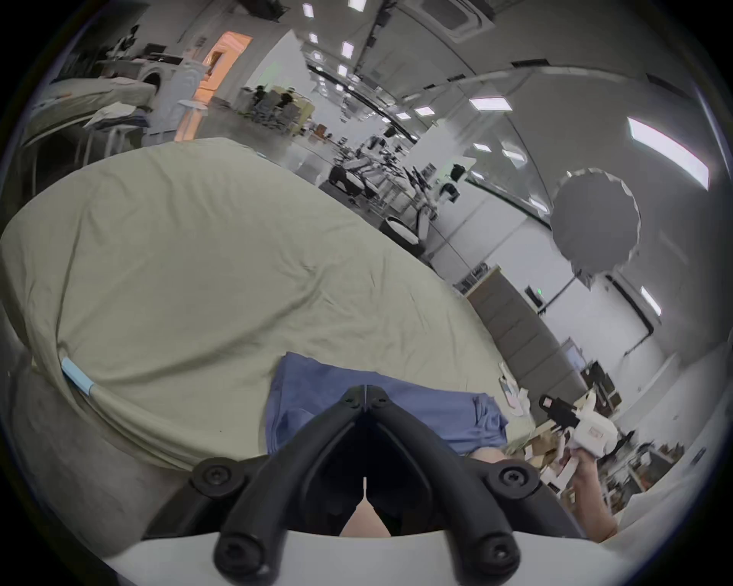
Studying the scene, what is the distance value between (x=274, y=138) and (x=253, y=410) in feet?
19.495

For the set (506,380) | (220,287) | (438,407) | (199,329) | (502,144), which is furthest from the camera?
(502,144)

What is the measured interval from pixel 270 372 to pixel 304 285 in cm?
21.1

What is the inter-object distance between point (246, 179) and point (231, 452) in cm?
75.7

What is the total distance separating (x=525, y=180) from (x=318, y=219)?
10.025 metres

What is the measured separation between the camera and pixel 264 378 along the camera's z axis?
24.1cm

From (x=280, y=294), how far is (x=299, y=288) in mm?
54

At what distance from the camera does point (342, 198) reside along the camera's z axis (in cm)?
347.8

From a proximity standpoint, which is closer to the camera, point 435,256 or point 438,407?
point 438,407

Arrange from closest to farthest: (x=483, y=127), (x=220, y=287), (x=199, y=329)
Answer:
1. (x=199, y=329)
2. (x=220, y=287)
3. (x=483, y=127)

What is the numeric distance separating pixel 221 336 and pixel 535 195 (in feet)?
35.611

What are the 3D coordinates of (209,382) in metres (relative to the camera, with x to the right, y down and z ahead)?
(-0.176, 0.099, 0.187)

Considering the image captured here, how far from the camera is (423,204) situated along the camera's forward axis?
2785 millimetres

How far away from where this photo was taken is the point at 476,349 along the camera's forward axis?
0.927 metres

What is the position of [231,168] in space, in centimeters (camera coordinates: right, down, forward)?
(-47.0, -43.7, 57.8)

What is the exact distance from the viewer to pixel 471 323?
1195mm

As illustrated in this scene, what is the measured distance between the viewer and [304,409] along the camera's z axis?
0.241 metres

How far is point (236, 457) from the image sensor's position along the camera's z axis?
151 millimetres

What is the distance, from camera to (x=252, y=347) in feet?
0.851

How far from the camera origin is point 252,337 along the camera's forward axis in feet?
0.880

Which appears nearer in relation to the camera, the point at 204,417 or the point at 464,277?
the point at 204,417

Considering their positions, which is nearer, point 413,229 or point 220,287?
point 220,287

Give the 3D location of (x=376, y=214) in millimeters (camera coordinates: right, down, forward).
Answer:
(199, -1625, 4222)
